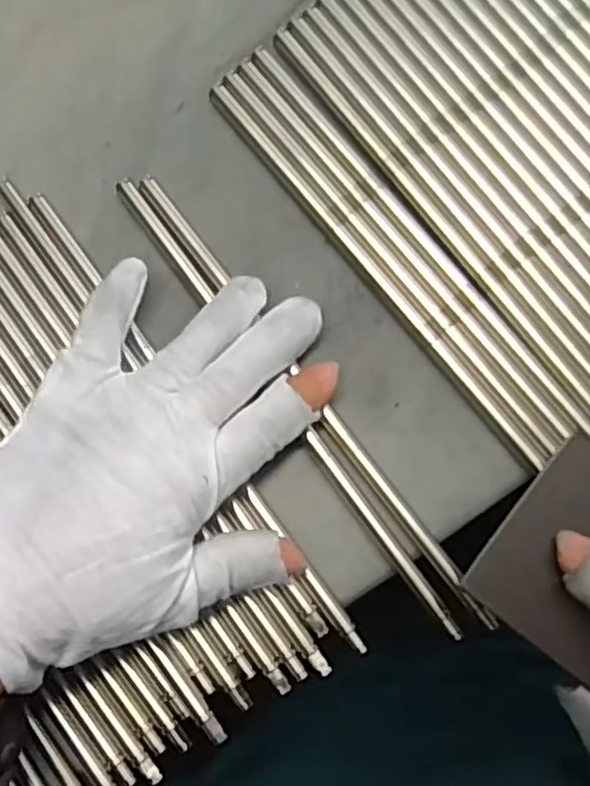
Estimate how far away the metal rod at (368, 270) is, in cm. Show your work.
Edges: (220, 83), (546, 462)
Real size ≈ 20.4 cm
Size in pixels = √((546 - 220)² + (462 - 83)²) = 500 px
Focal length ≈ 700 px
Distance = focal length × real size / size in pixels = 700 × 20.4 / 500 = 28.6 cm
